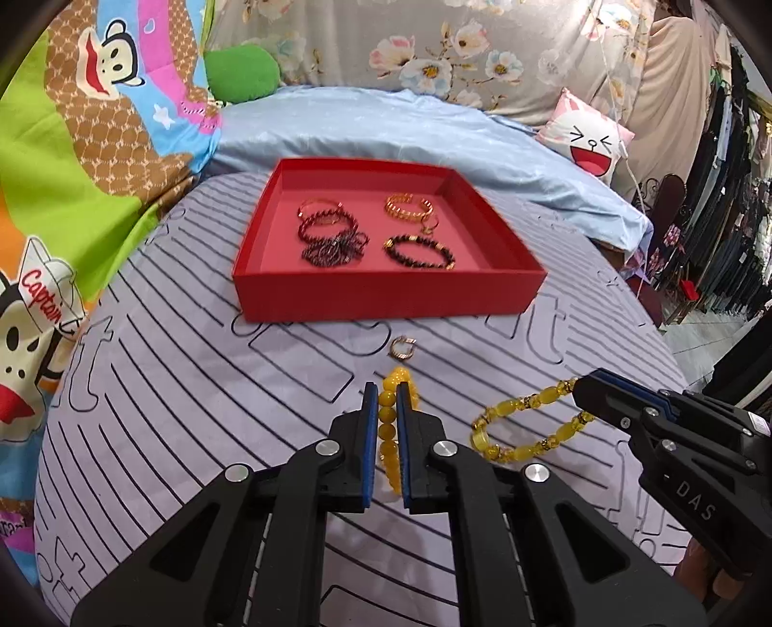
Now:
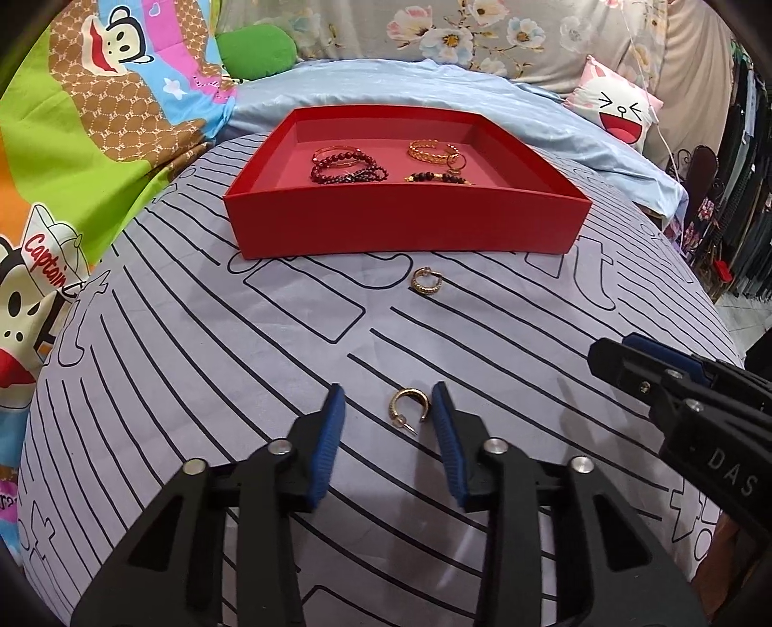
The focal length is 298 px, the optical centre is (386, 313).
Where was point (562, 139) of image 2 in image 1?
[531, 182]
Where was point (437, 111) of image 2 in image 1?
[414, 165]
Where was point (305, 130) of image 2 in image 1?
[290, 179]
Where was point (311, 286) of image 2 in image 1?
[308, 352]
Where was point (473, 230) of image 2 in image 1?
[441, 303]
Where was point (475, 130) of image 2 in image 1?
[448, 184]
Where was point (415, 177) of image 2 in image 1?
[393, 241]
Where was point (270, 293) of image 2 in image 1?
[273, 358]
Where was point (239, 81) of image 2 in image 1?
[223, 104]
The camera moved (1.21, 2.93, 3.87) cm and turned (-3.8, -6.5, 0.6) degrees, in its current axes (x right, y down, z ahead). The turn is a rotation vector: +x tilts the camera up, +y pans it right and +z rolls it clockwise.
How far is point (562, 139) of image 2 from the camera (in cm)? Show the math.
Match in image 1: (531, 182)
Lens distortion: too large to triangulate
Estimated depth ≈ 44.5 cm
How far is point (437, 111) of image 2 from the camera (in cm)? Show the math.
Match in image 1: (414, 165)
Lens distortion: too large to triangulate
Estimated depth ≈ 30.6 cm
